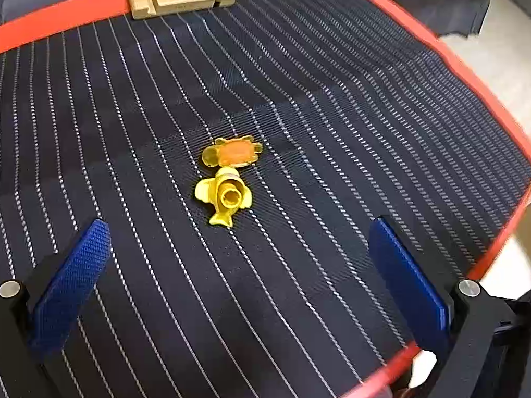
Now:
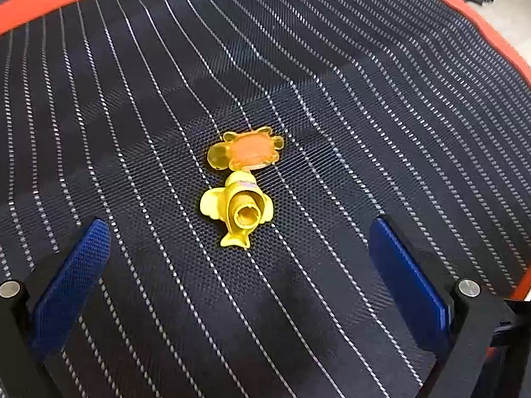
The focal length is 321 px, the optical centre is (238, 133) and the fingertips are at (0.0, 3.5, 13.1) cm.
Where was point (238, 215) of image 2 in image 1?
[224, 198]
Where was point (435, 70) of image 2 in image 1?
[397, 96]
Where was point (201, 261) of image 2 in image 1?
[194, 235]
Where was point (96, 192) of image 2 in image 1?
[111, 179]
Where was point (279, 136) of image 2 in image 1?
[258, 143]
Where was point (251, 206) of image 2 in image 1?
[234, 190]
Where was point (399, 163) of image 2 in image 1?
[359, 172]
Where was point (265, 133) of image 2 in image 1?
[248, 140]
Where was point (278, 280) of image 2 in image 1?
[254, 253]
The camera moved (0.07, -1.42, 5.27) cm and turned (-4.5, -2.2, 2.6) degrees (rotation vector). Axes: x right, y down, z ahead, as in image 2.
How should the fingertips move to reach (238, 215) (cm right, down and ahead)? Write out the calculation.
In image 1: (224, 198)
Lens distortion: small
Corrected for the turn = (224, 198) rotated by (4.5, 2.2, -2.6) degrees = (239, 172)
Shift in y = 172 − 215 = -43 px
Pixels from centre = 172 − 133 = 39 px
Depth = (focal length × move down − pixels from centre × move ahead) ÷ shift = (321 × (-1.42) − 39 × 5.27) ÷ (-43) = (-455.82 − 205.53) ÷ (-43) = -661.35 ÷ (-43) = 15.4 cm
Right of the camera ≈ 0.0 cm
Down from the camera ≈ 4.1 cm
Offset = (right, down, depth) − fingertips = (0.0, 4.1, 15.4) − (0.0, 3.5, 13.1) = (0.0, 0.6, 2.3) cm
If I closed now, would that point be between the fingertips? no
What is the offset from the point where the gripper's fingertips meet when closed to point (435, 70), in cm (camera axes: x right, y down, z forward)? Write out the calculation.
In image 1: (397, 96)
Lens distortion: too large to triangulate
Estimated depth ≈ 24.8 cm
Right of the camera ≈ 17.8 cm
Down from the camera ≈ -5.7 cm
Offset = (right, down, depth) − fingertips = (17.8, -5.7, 24.8) − (0.0, 3.5, 13.1) = (17.8, -9.2, 11.7) cm
If I closed now, would that point be between the fingertips? no
